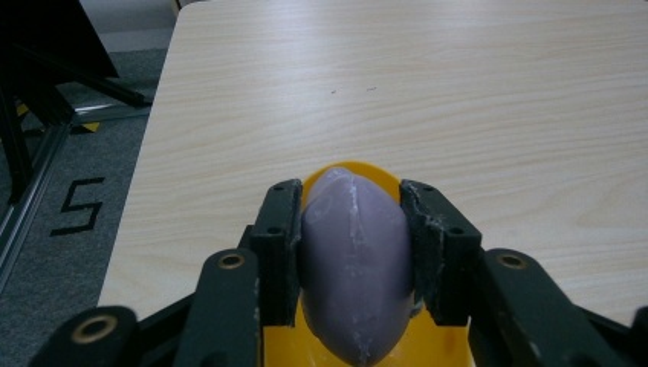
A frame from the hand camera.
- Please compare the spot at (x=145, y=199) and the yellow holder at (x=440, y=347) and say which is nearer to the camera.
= yellow holder at (x=440, y=347)
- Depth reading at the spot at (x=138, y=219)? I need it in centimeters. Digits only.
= 20.7
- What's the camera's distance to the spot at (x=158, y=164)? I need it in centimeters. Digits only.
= 23.5
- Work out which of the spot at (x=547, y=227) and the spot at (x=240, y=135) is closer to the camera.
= spot at (x=547, y=227)
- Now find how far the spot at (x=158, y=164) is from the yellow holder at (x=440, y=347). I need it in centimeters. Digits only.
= 21.1
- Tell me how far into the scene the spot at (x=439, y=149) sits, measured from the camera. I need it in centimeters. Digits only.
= 24.3
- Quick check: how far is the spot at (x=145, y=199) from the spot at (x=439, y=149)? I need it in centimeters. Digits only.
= 20.6
